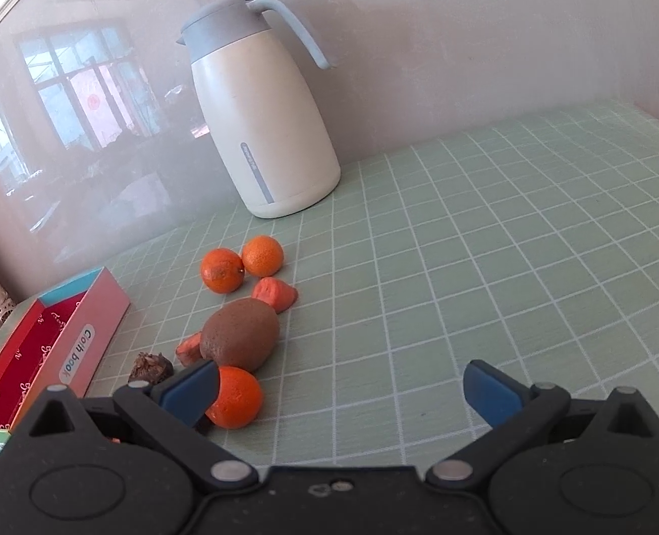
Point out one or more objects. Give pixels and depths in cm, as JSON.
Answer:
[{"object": "tangerine", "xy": [234, 397], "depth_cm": 20.2}]

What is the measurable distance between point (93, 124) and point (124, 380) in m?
0.425

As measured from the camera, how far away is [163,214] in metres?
0.575

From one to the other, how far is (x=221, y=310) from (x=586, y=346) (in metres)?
0.234

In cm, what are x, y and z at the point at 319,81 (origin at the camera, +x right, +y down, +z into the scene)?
(-1.5, -24.5, 45.2)

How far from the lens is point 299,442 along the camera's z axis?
196 millimetres

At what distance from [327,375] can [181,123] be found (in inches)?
17.18

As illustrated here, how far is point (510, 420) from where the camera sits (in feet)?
0.224

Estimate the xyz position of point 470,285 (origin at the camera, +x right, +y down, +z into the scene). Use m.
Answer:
(0.097, 0.012, 0.246)

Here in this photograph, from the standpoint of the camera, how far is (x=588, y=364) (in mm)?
162

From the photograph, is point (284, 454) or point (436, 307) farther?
point (436, 307)

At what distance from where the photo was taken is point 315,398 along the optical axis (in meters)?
0.220

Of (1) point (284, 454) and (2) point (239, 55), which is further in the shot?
(2) point (239, 55)

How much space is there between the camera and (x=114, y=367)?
32.2 cm

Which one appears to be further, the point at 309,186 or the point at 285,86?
the point at 309,186

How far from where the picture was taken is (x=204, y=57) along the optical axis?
341 mm

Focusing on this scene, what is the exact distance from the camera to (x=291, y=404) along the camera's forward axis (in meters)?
0.222

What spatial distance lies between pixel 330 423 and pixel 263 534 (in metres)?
0.167
